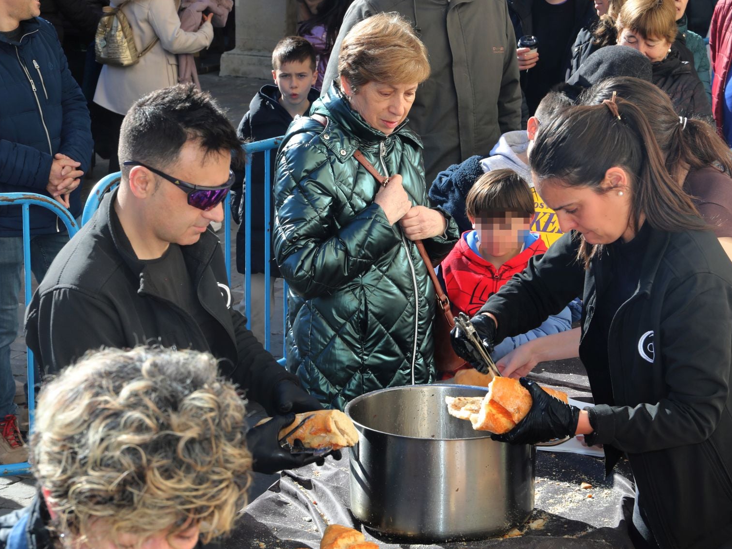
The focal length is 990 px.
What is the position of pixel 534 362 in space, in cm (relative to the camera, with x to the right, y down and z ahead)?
(60, 31, 352)

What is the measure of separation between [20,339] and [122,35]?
287cm

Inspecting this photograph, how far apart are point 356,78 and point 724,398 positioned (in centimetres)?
161

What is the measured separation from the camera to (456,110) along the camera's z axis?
521 cm

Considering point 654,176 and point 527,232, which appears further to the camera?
point 527,232

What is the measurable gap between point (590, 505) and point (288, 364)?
1.39m

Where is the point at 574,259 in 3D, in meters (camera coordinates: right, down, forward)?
(0.66, -0.05, 3.12)

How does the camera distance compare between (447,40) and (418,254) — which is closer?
(418,254)

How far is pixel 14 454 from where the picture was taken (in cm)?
478

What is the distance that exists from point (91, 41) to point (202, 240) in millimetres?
6607

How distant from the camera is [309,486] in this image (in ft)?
9.26

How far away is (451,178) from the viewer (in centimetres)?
474

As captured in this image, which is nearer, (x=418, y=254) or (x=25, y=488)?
(x=418, y=254)

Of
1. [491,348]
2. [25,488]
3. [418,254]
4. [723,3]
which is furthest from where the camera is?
[723,3]

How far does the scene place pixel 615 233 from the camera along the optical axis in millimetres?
2595

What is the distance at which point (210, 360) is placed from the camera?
1.68 metres

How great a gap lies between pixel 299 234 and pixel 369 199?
31 centimetres

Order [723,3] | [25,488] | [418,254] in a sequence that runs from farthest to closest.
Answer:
[723,3] > [25,488] > [418,254]

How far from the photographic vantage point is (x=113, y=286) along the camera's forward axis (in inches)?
93.6

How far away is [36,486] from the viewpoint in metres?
1.55

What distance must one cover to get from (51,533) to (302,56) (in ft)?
15.4

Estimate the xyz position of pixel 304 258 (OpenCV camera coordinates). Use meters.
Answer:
(-0.20, -0.05, 3.25)

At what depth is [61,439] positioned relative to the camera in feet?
4.77
